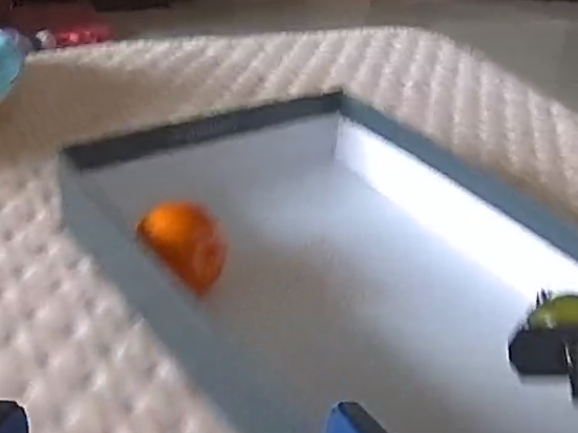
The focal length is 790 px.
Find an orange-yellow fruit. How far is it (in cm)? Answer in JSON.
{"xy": [183, 234], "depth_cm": 32.1}
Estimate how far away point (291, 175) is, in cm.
42.3
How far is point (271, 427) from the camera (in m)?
0.238
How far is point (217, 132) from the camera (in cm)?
39.8
